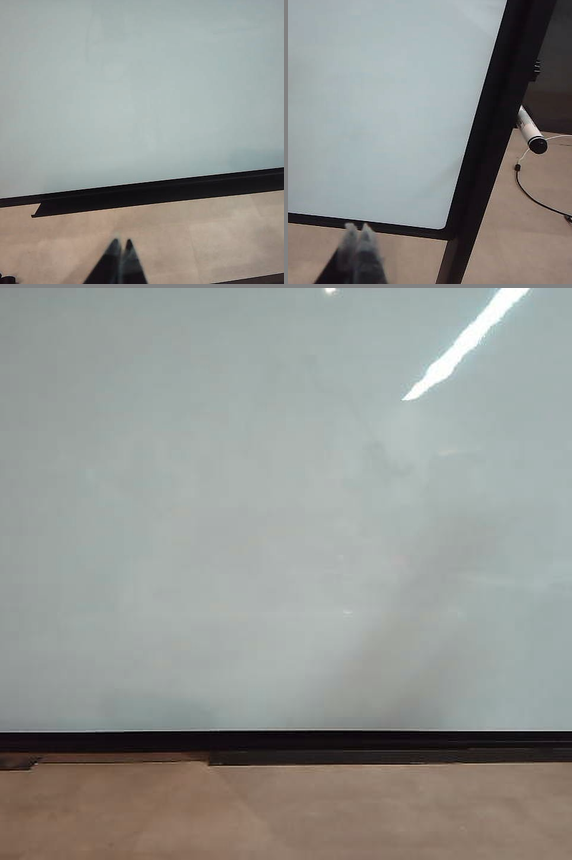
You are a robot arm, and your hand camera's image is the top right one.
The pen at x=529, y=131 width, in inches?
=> 0.6 inches.
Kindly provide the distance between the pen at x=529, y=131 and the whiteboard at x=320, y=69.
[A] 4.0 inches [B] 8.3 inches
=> [B]
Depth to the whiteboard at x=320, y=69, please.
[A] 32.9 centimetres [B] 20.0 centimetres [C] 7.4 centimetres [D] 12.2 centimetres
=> [A]
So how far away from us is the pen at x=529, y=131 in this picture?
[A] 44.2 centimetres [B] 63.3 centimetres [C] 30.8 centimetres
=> [C]
